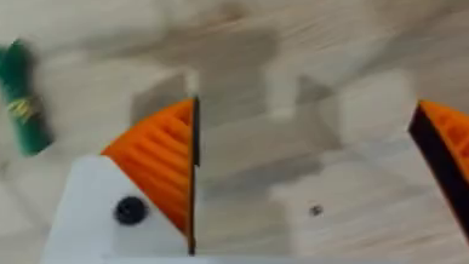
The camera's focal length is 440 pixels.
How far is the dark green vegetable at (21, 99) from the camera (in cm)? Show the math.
True size ≈ 9.6 cm
Edge pixels: (3, 45), (38, 151)
Size in the image = √((38 - 3)² + (151 - 45)²) = 112 px
Depth = focal length × true size / size in the image = 440 × 9.6 / 112 = 37.7 cm
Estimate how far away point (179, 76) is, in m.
0.405
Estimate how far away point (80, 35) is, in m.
0.397
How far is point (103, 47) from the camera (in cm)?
39.9
